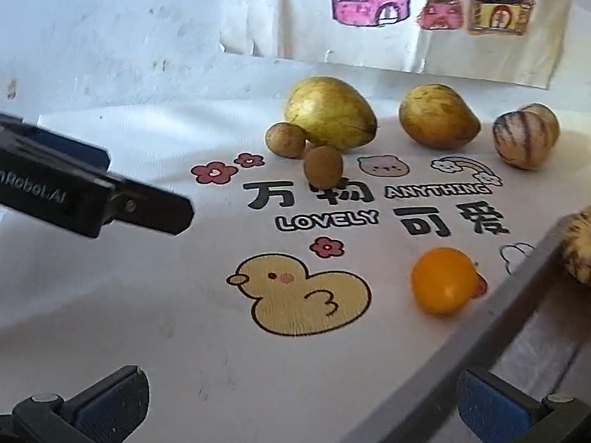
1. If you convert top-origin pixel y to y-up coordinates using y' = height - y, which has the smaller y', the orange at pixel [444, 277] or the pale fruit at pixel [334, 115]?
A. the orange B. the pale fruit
A
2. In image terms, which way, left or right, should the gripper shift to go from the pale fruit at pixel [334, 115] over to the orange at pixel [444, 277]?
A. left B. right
B
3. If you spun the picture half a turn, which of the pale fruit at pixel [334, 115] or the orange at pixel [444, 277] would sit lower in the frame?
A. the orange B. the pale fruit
B
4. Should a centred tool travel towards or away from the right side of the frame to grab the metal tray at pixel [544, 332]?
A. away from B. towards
B
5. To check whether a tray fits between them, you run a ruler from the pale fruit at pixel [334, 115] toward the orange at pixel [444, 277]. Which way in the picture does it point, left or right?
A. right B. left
A
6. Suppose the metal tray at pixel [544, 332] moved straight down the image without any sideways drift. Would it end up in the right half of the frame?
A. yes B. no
A
